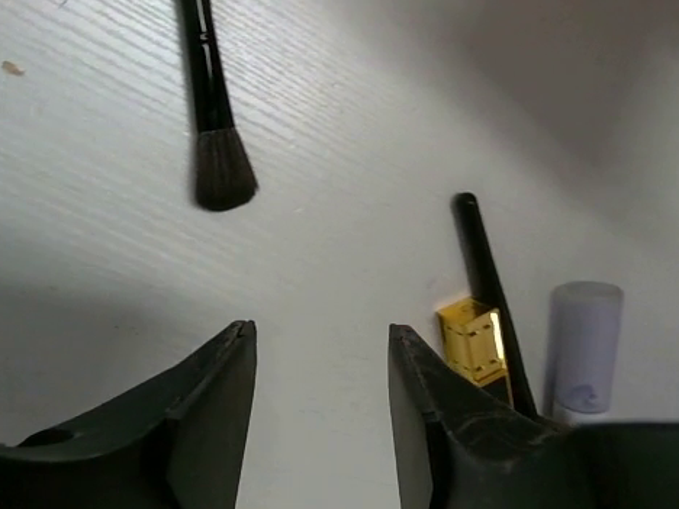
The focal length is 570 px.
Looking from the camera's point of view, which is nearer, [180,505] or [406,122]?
[180,505]

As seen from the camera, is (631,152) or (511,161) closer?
(511,161)

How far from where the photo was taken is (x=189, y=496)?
8.2 cm

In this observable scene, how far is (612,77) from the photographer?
1.022 ft

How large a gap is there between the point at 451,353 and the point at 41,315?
191 millimetres

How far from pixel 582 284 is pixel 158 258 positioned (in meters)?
0.24

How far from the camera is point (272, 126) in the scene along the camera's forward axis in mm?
238

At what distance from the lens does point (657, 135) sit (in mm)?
336

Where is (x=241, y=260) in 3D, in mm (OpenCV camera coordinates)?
(-42, 3, 245)

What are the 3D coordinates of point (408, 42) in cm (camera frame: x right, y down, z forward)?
(3.1, -9.4, 25.6)

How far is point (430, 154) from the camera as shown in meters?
0.27

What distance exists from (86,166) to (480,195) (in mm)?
184

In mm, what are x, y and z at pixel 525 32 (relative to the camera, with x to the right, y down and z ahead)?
(92, -109, 281)

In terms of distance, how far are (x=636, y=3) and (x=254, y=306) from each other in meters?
0.26

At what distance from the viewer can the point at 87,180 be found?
21.3 cm

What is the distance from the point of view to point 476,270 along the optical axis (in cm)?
29.4

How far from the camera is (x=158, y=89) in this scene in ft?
0.71

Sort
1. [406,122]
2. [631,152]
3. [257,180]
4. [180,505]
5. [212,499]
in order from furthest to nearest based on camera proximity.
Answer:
[631,152] → [406,122] → [257,180] → [212,499] → [180,505]

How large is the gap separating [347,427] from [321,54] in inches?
6.99

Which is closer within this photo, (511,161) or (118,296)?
(118,296)

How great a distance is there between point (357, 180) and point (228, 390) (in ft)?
0.54

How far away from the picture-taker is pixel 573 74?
30.0cm

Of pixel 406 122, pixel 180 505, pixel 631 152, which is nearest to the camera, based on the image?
pixel 180 505
